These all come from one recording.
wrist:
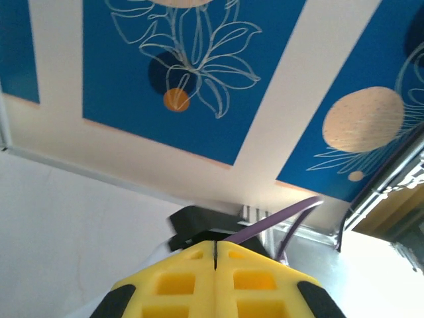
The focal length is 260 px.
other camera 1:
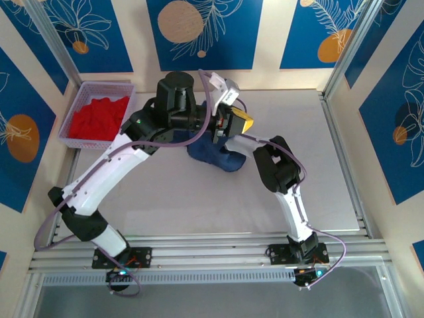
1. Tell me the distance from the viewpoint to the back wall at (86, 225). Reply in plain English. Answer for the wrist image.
That's 58.4 cm.
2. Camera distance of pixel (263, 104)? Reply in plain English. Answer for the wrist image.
Roughly 59.8 cm from the viewpoint.
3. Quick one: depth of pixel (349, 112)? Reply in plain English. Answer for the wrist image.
The camera is 58.6 cm from pixel (349, 112).
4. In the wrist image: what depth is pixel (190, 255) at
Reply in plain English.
8.0 cm.
